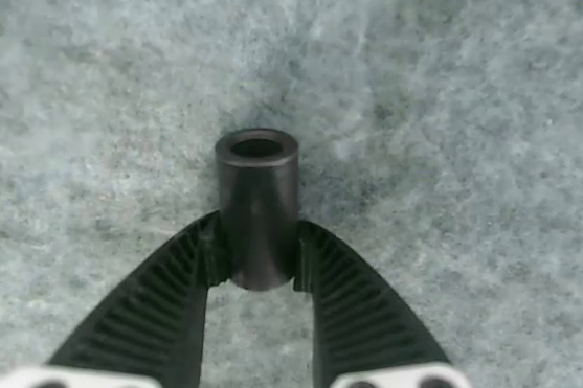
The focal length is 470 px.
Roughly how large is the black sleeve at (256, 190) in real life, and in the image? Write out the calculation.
Physical span ~ 3.9 cm
Edge pixels: (256, 128), (256, 290)
Span in the image = 290 - 128 = 162 px
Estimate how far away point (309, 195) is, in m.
0.12
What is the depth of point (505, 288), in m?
0.13
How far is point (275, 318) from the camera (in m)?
0.13
